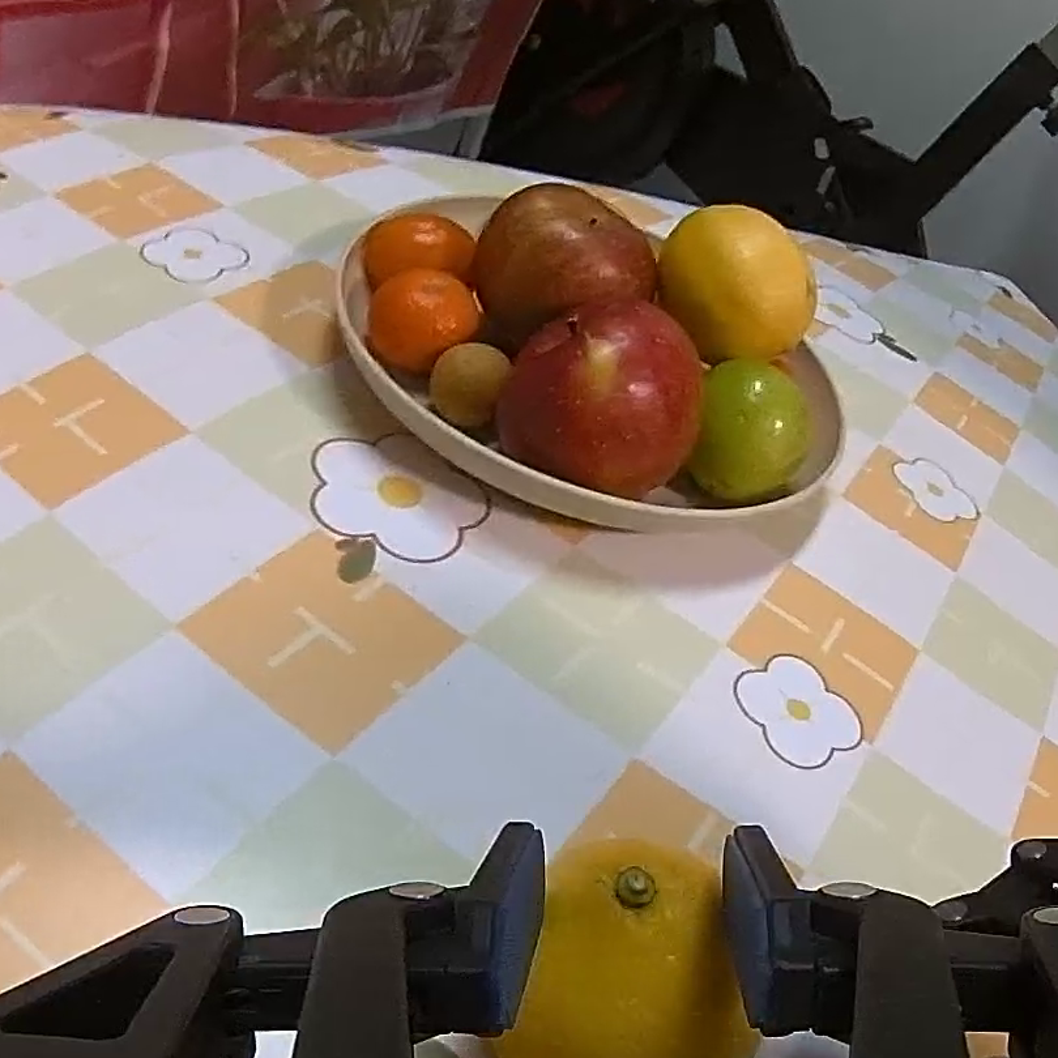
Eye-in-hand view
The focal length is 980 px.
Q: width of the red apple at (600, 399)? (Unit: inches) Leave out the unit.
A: 2.3
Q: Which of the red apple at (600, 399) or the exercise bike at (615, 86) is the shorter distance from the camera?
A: red apple
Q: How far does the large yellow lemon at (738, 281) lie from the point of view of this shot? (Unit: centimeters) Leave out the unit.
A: 31.6
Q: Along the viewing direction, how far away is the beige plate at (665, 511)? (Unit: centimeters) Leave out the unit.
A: 28.6
